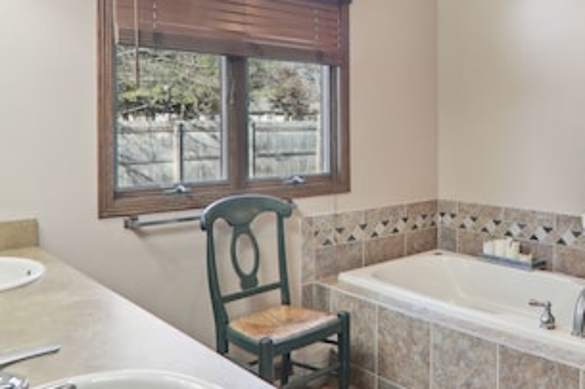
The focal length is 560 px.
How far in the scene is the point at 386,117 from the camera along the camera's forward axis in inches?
129

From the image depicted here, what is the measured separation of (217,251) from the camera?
2814 millimetres

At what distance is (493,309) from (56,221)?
7.17 ft

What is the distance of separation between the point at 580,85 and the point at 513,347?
1468mm

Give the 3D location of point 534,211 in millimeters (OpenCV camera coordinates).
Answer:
(1367, 103, 3012)

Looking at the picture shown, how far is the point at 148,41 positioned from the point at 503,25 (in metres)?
1.95

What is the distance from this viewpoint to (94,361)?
4.18ft

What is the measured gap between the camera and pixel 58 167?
7.81 ft

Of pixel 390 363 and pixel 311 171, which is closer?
pixel 390 363

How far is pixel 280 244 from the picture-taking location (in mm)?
2874

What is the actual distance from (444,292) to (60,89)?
2237 mm

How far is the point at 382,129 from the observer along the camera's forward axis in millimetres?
3274

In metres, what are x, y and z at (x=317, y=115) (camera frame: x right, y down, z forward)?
(0.15, -0.45, 3.15)

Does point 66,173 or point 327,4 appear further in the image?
point 327,4

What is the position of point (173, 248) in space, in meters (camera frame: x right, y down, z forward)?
(-0.50, 0.22, 2.70)

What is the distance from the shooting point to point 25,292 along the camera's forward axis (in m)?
1.84

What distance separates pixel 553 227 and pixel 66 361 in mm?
2480

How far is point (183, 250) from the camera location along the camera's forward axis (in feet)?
8.95

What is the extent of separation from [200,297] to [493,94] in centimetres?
196

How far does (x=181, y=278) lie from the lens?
108 inches
